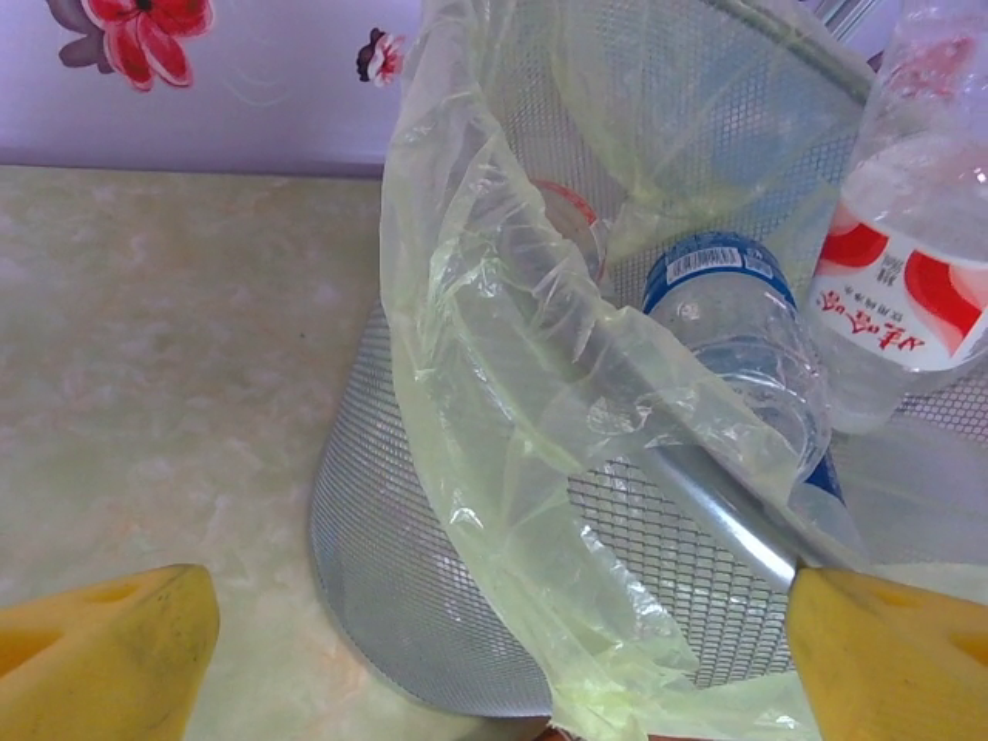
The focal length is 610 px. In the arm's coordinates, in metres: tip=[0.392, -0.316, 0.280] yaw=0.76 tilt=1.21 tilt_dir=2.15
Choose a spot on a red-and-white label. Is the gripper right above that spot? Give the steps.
Red-and-white label: at (934, 328)
Where the gripper would land: (267, 736)
Gap right in the image ≈ 0.147 m
Gap up in the image ≈ 0.096 m
Image right, in the arm's axes = (cos(yaw), sin(yaw)) = (cos(0.76), sin(0.76)) = (0.725, 0.689)
Image up, in the arm's axes = (-sin(yaw), cos(yaw)) = (-0.689, 0.725)
Move = gap right · image right + gap up · image up = 0.147 · (0.725, 0.689) + 0.096 · (-0.689, 0.725) = (0.040, 0.171) m
New position = tip + move = (0.392, -0.316) + (0.040, 0.171) = (0.432, -0.145) m
Distance to move = √(0.040² + 0.171²) = 0.176 m
Lined up (within 0.02 m)? 0.176 ≥ 0.02, so no
